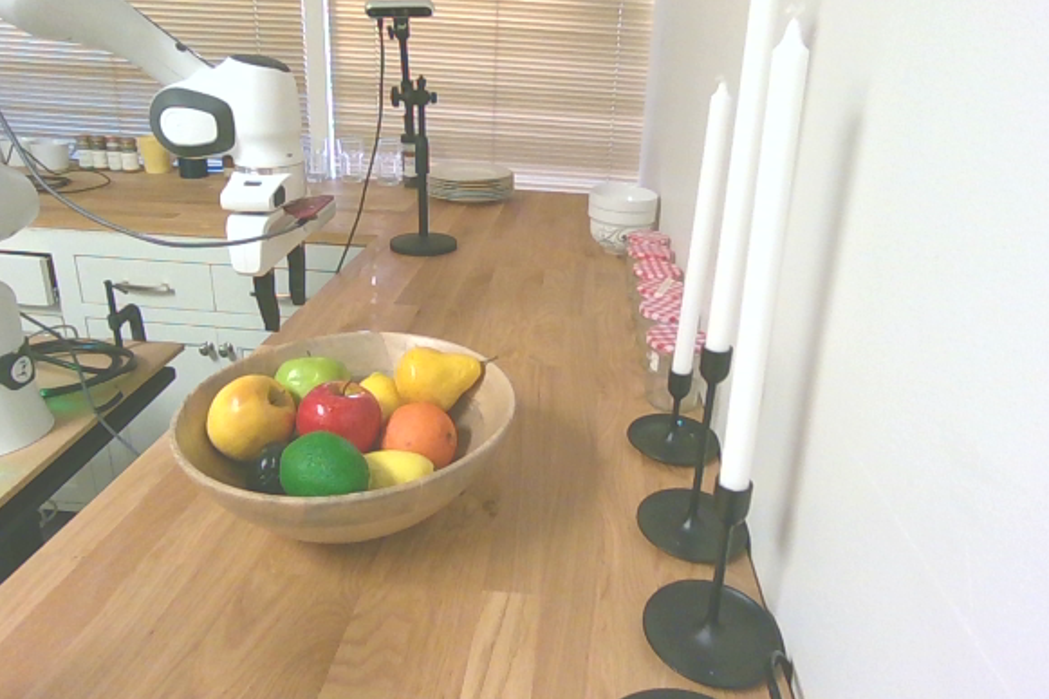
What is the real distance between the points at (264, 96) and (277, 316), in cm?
28.7
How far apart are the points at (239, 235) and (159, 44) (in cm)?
30.2
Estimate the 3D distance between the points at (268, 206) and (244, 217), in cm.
3.4
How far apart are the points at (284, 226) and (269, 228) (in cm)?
3.8
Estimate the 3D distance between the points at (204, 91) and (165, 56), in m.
0.14
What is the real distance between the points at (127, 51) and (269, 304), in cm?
38.2
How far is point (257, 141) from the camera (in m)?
0.86
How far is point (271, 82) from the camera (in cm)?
84.8
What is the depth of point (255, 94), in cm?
84.4
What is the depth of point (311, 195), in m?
1.01
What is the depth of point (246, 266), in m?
0.86
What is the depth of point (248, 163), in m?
0.88
